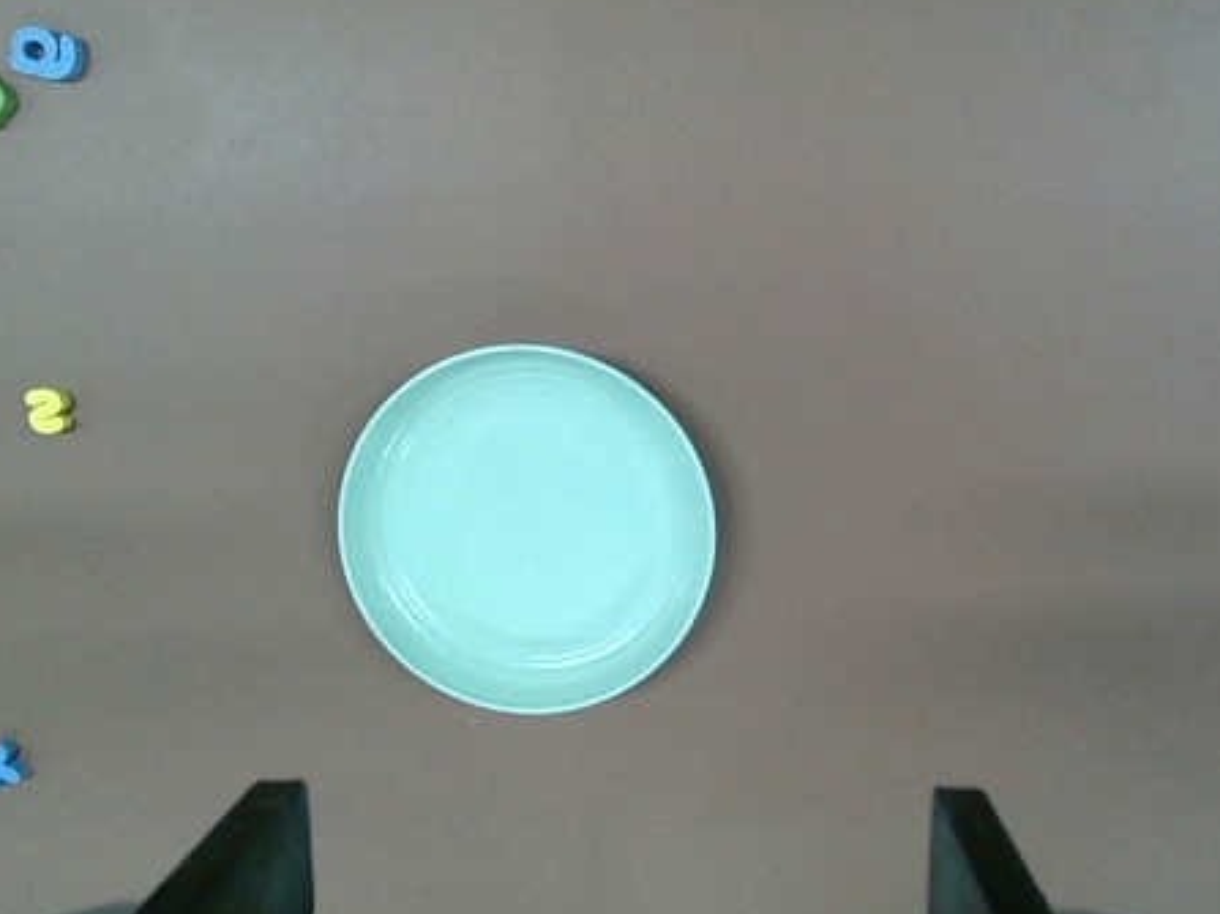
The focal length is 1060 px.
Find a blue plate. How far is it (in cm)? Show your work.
Location: (525, 519)
Endpoints: (339, 530), (713, 530)
Span in the image = 713 - 339 = 374 px
True span ≈ 19.8 cm
Distance from the camera = focal length * true span / span in the image = 1060 * 19.8 / 374 = 56.1 cm
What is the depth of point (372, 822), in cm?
61.1
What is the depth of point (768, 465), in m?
0.57
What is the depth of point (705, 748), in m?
0.60
